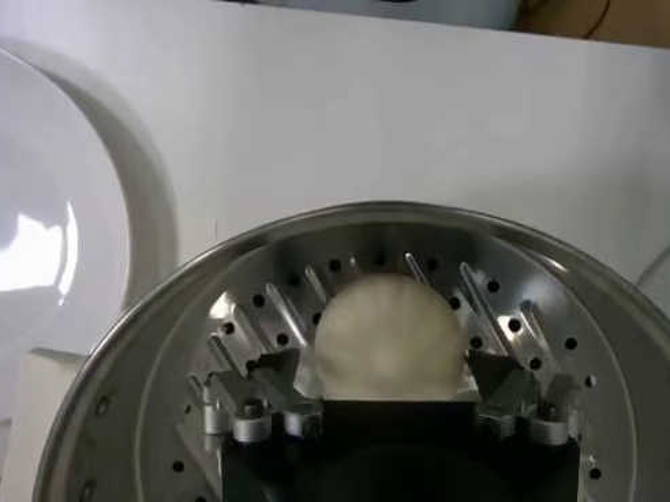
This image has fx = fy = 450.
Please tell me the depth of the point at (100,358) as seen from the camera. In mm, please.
183 mm
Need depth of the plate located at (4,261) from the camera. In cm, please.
40.6 cm
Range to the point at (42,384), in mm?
204 mm
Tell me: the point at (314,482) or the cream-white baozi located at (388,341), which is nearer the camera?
the point at (314,482)
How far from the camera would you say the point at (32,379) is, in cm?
20.6 cm
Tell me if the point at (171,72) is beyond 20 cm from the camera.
yep
